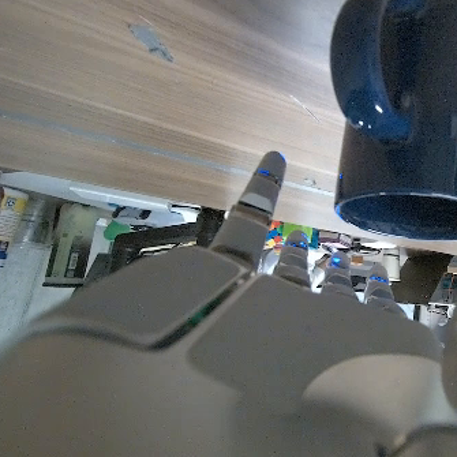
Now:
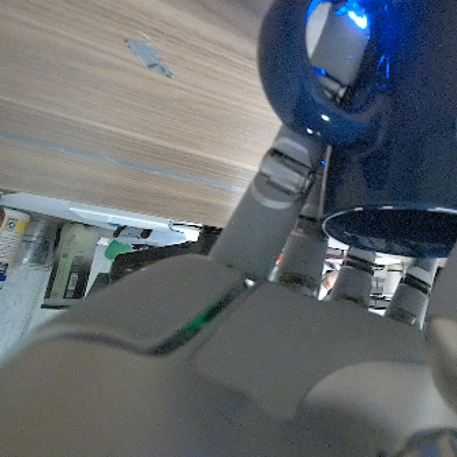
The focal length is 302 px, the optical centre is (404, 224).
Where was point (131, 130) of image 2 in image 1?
[132, 111]
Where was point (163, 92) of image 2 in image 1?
[163, 75]
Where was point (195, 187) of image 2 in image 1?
[194, 168]
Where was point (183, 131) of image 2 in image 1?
[182, 113]
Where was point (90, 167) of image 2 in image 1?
[91, 147]
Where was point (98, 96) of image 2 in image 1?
[100, 78]
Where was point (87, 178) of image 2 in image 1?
[88, 157]
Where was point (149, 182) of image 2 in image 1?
[149, 162]
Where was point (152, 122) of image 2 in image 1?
[152, 104]
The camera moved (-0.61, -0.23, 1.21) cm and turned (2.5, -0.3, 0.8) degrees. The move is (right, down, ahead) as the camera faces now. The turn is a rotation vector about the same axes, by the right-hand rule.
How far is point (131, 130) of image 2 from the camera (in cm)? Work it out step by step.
Match in image 1: (132, 111)
Lens distortion: small, but non-square pixels can throw off triangulation
Estimated depth ≈ 23.3 cm
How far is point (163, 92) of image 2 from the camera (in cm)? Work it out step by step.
Match in image 1: (163, 75)
Lens distortion: small, but non-square pixels can throw off triangulation
Estimated depth ≈ 19.0 cm
